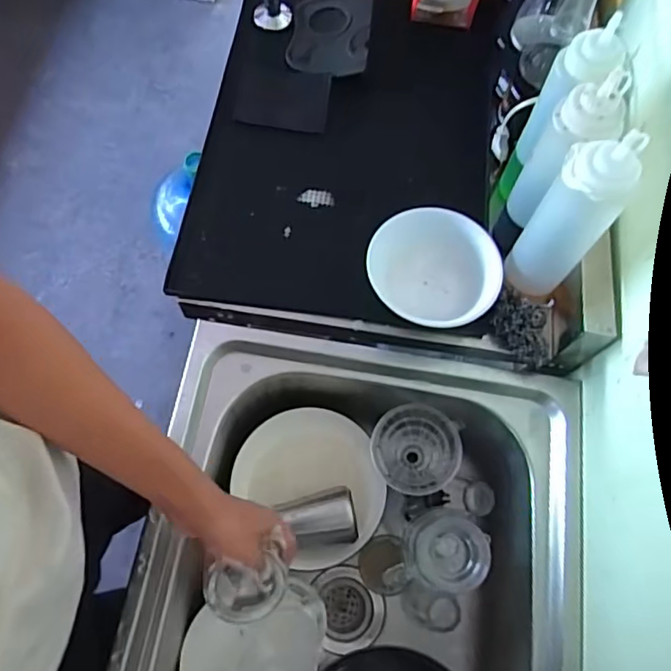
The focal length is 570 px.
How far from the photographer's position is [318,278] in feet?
2.435

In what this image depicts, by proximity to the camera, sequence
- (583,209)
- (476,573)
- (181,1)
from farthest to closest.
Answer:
(181,1)
(476,573)
(583,209)

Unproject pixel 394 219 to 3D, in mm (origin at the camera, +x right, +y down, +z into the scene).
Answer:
(73, -144, 710)

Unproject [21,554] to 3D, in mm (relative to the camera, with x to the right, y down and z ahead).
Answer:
(-210, 146, 381)

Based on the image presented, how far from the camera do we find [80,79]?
1919 millimetres

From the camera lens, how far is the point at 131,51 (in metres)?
1.923

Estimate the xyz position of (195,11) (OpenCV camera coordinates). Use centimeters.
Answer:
(-52.5, -121.9, 214.7)

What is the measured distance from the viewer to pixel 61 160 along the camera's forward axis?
71.66 inches

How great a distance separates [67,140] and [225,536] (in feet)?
5.757

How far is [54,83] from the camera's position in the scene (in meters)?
1.919

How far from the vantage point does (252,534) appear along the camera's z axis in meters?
0.541

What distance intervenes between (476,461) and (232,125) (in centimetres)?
57.2

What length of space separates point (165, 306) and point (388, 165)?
0.977 m

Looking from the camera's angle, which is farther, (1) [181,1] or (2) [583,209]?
(1) [181,1]

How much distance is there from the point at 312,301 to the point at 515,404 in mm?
286

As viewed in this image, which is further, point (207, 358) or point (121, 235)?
point (121, 235)

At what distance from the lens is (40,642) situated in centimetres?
41.0

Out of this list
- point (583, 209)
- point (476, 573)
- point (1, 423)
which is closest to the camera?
point (1, 423)

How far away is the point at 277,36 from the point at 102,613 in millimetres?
967

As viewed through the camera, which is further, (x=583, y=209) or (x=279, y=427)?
(x=279, y=427)

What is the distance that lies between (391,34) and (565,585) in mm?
787

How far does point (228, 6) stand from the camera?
2.083m

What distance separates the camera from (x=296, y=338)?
0.721m
